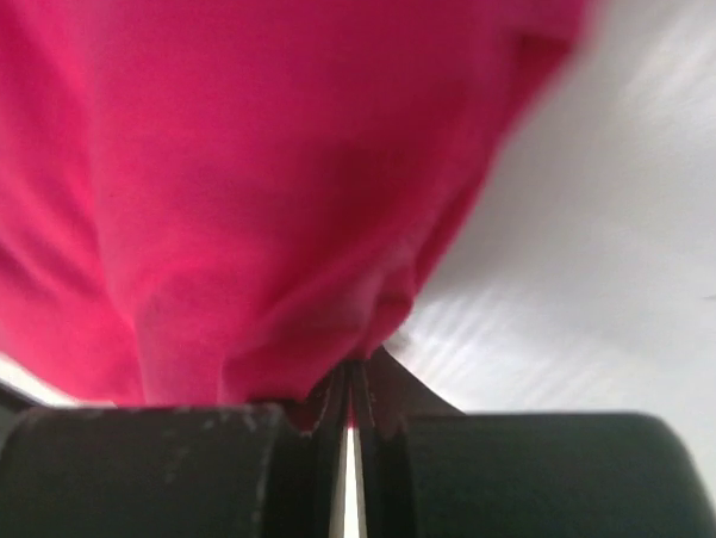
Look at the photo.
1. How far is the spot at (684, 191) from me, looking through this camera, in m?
roughly 0.100 metres
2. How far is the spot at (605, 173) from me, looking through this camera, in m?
roughly 0.103 metres
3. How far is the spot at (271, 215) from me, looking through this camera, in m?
roughly 0.115 metres
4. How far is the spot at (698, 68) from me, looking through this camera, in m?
roughly 0.087 metres
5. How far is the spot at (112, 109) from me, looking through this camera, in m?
roughly 0.116 metres
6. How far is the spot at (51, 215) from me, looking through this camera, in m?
roughly 0.161 metres
